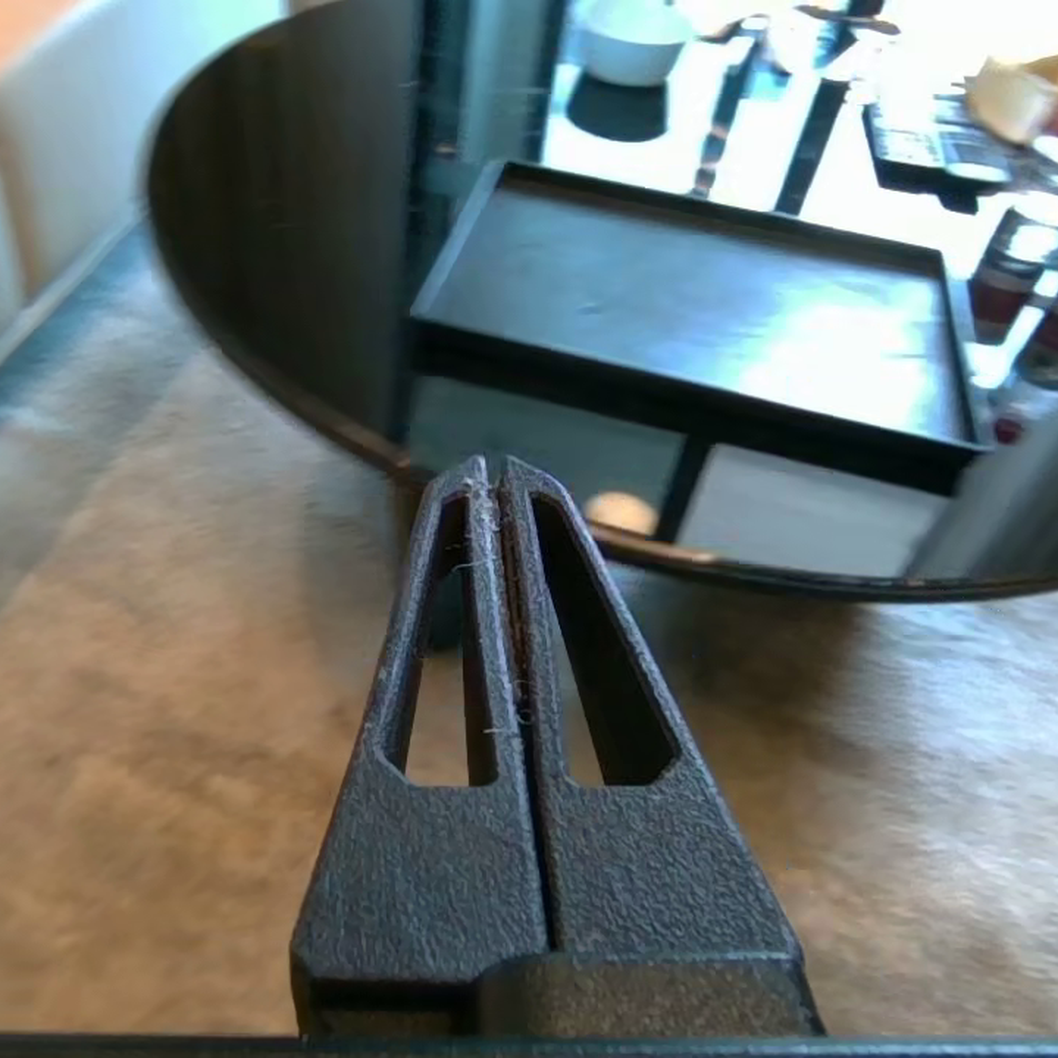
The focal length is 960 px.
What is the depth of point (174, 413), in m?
1.219
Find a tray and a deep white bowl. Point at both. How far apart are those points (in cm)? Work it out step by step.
Tray: pixel (681, 313), depth ~ 64.6 cm
Deep white bowl: pixel (622, 41), depth ~ 89.6 cm
Offset across the image ~ 31.8 cm
Depth offset = 89.6 - 64.6 = 25.0 cm
Straight-line distance = sqrt(offset across the image**2 + depth offset**2) = sqrt(31.8**2 + 25.0**2) = 40.5 cm
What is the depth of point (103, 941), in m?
0.763
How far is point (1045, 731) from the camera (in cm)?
95.8
